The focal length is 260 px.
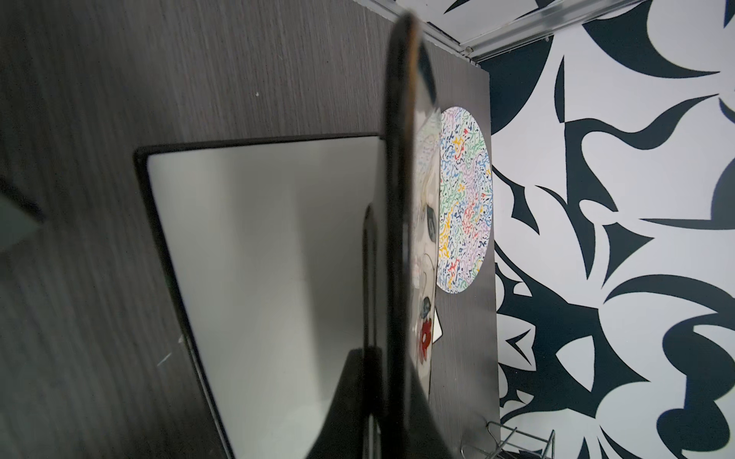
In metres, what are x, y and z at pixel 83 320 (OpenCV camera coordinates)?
(-0.130, 0.042, 0.114)

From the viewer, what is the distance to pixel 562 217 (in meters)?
0.495

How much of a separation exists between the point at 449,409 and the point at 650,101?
0.542 metres

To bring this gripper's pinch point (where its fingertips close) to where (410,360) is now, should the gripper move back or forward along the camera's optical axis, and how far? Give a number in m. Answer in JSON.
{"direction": "back", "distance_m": 0.027}

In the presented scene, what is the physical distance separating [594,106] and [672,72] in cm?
9.1

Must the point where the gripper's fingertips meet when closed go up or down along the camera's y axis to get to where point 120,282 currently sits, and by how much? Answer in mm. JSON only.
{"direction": "up", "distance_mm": 23}

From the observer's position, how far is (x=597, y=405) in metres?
0.524

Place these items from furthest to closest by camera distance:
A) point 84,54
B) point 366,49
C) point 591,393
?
point 591,393 > point 366,49 > point 84,54

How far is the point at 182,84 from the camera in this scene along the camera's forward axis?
0.452 feet

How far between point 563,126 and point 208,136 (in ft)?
1.804

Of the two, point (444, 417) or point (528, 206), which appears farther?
point (528, 206)

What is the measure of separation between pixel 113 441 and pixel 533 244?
614 mm

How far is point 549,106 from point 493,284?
13.31 inches

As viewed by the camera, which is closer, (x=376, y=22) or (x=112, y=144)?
(x=112, y=144)

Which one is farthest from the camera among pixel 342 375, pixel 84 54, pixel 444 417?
pixel 444 417

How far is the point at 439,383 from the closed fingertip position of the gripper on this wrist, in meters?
0.343

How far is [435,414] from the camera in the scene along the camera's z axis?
0.368 meters

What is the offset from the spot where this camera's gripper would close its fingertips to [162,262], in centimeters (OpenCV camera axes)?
(-11.0, -3.0, 3.9)

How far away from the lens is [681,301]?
1.371 ft

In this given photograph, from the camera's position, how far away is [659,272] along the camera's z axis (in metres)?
0.427

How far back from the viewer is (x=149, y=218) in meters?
0.129

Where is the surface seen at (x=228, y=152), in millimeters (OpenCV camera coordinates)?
(-89, -38, 154)

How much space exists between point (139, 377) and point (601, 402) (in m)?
0.744

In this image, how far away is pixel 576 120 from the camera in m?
0.452

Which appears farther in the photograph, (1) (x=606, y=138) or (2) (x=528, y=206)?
(2) (x=528, y=206)

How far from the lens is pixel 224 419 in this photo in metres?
0.156

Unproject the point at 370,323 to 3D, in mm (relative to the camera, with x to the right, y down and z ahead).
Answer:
(-2, 31, 83)
